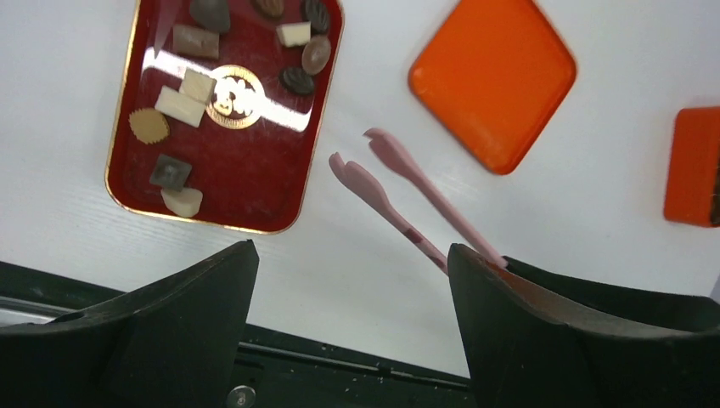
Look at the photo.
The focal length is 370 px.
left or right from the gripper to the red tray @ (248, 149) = left
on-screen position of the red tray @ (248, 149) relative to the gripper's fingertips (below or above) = above
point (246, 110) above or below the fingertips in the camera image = above
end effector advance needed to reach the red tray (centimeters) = 18.5
